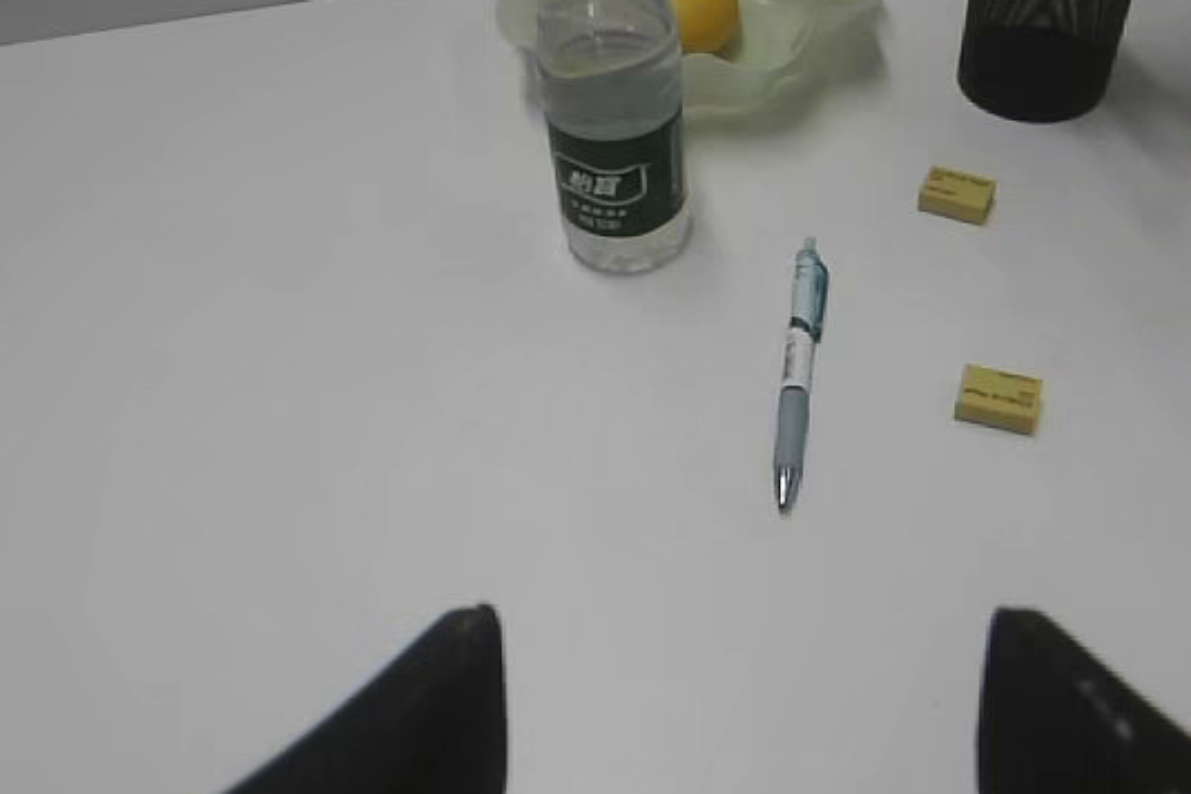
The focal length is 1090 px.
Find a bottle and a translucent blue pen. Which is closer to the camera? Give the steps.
Bottle: at (607, 32), depth ≈ 41.5 cm
Translucent blue pen: at (810, 275), depth ≈ 48.9 cm
Depths: 41.5 < 48.9
Answer: bottle
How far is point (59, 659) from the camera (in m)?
0.388
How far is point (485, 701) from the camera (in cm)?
11.1
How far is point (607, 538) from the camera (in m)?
0.414
